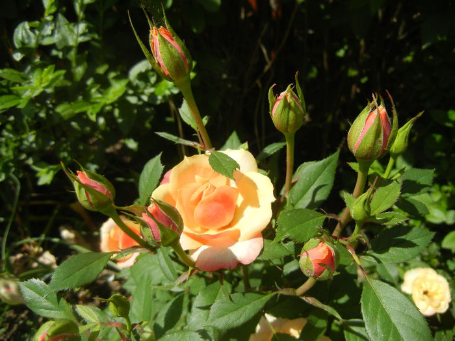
(1) Tell me the actual length of the hairy flower stalk seen at (173, 66). (in m) Just the number.
Solution: 0.061
(2) the open rose flower seen at (220, 210), width
(in m) Just the number.
Solution: 0.049
(3) How much distance separates the camera from the hairy flower stalk seen at (173, 66) in m? Just the number.
Solution: 0.209
